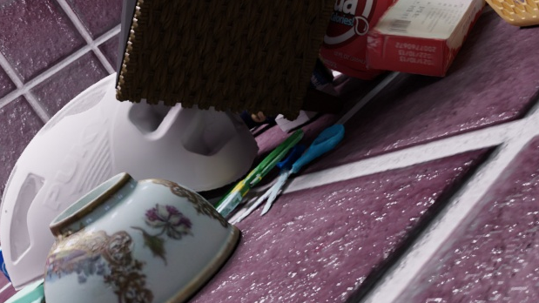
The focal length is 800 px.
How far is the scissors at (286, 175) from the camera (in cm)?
71.1
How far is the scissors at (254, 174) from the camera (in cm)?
71.0
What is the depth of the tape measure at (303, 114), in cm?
90.1
